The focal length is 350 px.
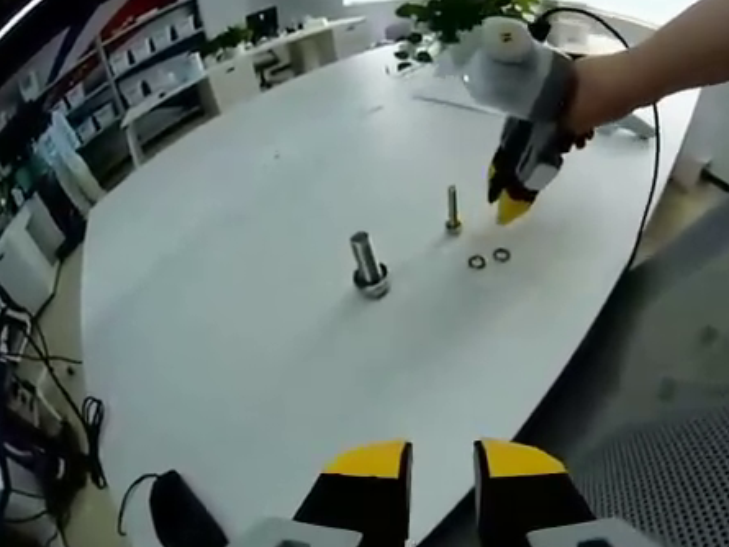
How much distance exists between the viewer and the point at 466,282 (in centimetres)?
33.4

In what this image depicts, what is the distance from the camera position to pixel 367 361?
0.992 ft

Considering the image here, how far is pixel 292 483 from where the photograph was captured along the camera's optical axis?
24.1 centimetres

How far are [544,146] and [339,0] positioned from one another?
471.9 centimetres

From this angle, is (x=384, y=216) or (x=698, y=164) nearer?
(x=384, y=216)

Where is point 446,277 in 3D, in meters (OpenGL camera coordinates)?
(0.083, -0.004, -0.344)

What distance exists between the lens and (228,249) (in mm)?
466

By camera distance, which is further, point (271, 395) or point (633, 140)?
point (633, 140)

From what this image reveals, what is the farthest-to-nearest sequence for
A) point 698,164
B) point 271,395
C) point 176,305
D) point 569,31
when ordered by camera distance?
point 698,164 → point 569,31 → point 176,305 → point 271,395

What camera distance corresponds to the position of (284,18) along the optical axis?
432.3cm

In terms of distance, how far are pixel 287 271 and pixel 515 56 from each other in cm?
32.3

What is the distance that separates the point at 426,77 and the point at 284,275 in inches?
27.88

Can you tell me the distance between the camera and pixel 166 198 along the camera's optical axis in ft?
2.179

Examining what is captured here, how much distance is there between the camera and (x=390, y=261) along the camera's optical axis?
377 millimetres

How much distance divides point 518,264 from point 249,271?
0.317m

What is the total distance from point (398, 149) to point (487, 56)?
348 mm

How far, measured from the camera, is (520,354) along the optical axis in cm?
26.8

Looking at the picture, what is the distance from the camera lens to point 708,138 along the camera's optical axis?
122.4 centimetres

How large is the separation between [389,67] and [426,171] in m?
0.684

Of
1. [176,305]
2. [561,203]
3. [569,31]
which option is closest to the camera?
[561,203]

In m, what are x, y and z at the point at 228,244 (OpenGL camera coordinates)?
(-0.198, 0.042, -0.474)

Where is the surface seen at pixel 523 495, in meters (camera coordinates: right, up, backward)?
(0.036, -0.054, -0.065)
